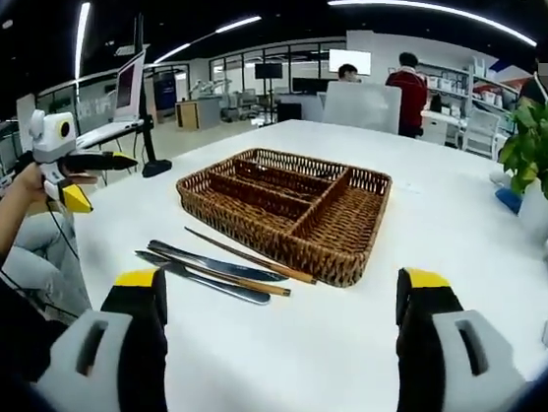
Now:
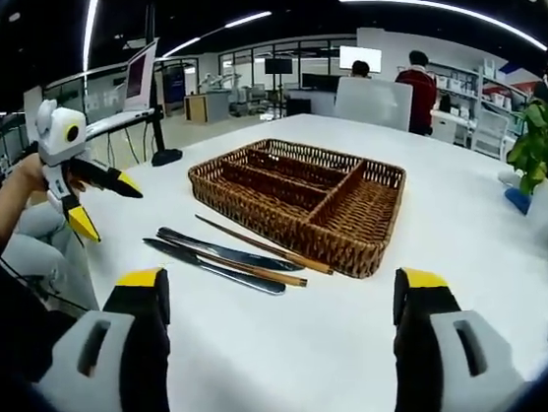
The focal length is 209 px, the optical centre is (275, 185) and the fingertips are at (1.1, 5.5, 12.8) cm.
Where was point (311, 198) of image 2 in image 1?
[296, 209]
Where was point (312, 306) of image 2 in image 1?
[297, 315]
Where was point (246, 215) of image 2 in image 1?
[232, 227]
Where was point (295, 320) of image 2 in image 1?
[280, 329]
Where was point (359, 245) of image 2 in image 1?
[339, 257]
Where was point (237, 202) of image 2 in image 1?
[223, 215]
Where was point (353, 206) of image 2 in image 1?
[338, 215]
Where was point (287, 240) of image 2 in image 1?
[272, 251]
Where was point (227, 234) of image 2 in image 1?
[215, 245]
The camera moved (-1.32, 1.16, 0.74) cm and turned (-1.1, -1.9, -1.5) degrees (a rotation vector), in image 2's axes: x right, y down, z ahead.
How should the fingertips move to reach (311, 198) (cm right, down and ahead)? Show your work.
Same point in image 1: (296, 209)
Lens distortion: small
Corrected for the turn = (296, 209) rotated by (1.1, 1.9, 1.5) degrees = (302, 206)
Shift in x = 302 - 311 = -9 px, too small to triangulate
Estimated depth ≈ 31.8 cm
Right of the camera = (x - centre x) · depth / focal length = (311 - 275) · 31.8 / 209 = 5.5 cm
Down from the camera = (y - centre y) · depth / focal length = (198 - 185) · 31.8 / 209 = 2.0 cm
From the fingertips = (right, down, depth) - fingertips = (5.5, 2.0, 31.8) - (1.1, 5.5, 12.8) = (4.4, -3.5, 19.0) cm
Is that point where the fingertips would close? no
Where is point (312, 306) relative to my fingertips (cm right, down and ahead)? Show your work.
Same point in image 1: (297, 315)
Lens distortion: too large to triangulate
Estimated depth ≈ 18.4 cm
Right of the camera ≈ 3.7 cm
Down from the camera ≈ 12.2 cm
From the fingertips = (right, down, depth) - fingertips = (3.7, 12.2, 18.4) - (1.1, 5.5, 12.8) = (2.6, 6.7, 5.6) cm
Is that point where the fingertips would close? no
